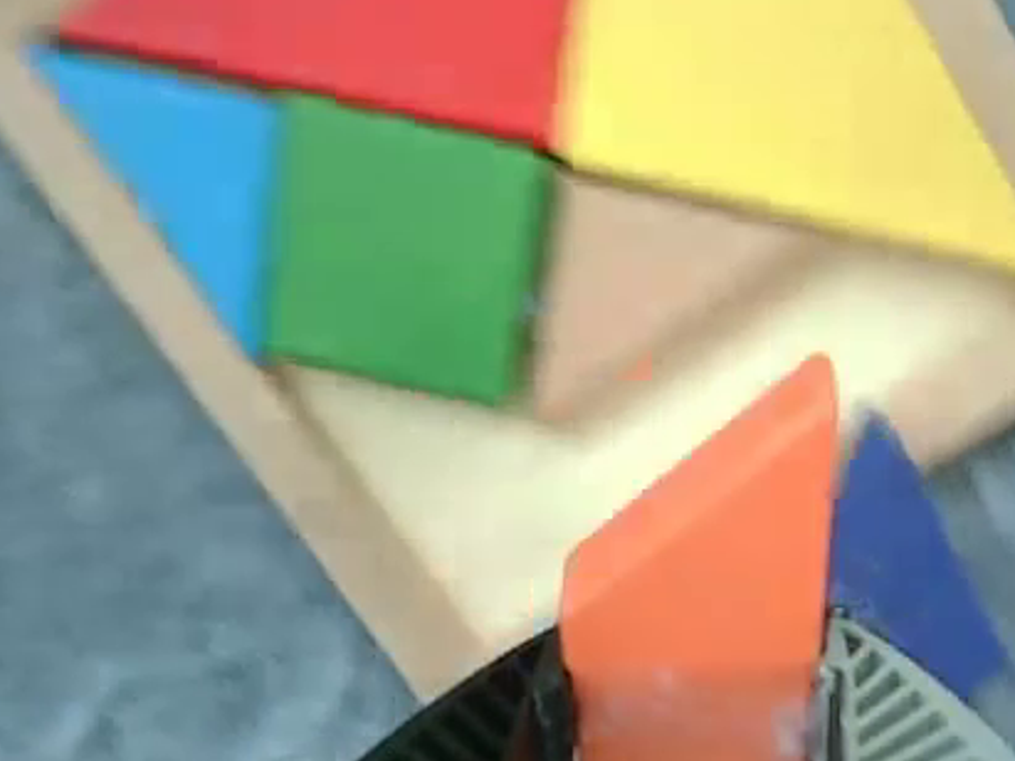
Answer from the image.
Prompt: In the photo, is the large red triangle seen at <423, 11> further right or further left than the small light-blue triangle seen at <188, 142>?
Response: Right.

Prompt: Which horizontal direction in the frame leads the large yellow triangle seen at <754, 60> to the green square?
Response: Left.

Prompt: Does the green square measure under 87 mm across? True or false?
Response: True.

